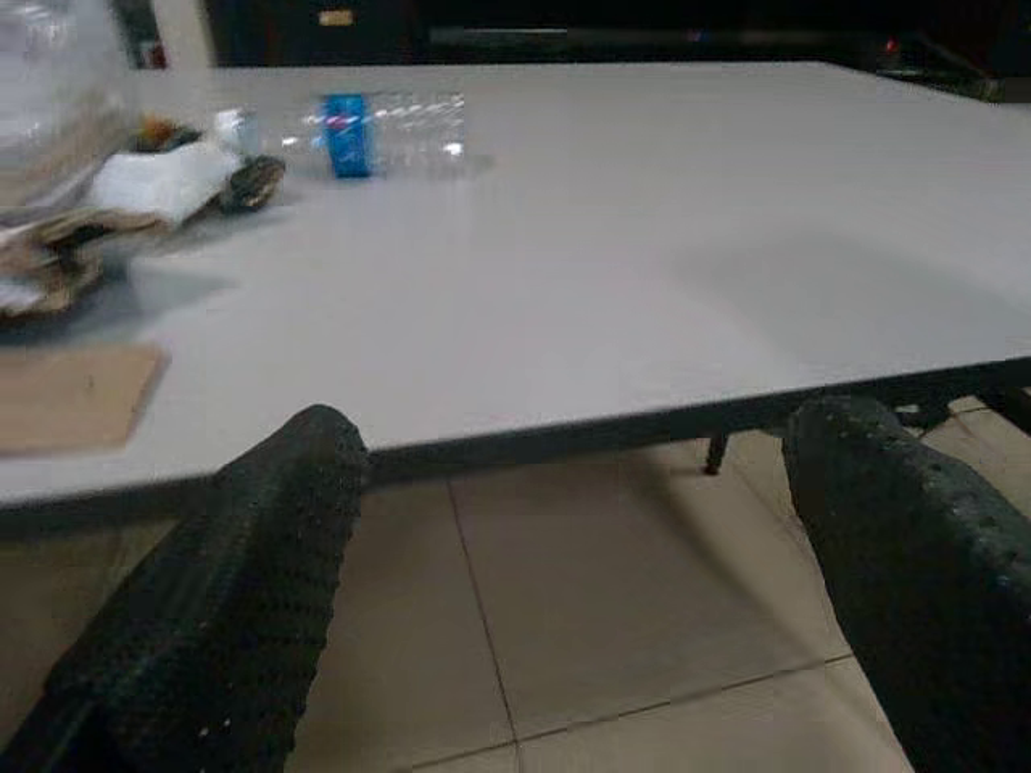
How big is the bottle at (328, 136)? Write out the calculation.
Real span ≈ 14.4 cm
Edges: (223, 140), (463, 131)
Span in pixels = √((463 − 223)² + (140 − 131)²) = 240 px
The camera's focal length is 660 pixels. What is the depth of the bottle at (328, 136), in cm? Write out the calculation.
Distance = focal length × real span / span in pixels = 660 × 14.4 / 240 = 39.6 cm
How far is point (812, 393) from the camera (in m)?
0.239
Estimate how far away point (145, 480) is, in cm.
18.8
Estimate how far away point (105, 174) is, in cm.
30.3
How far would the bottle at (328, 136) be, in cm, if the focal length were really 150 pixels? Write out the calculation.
Distance = focal length × real span / span in pixels = 150 × 14.4 / 240 = 9.0 cm
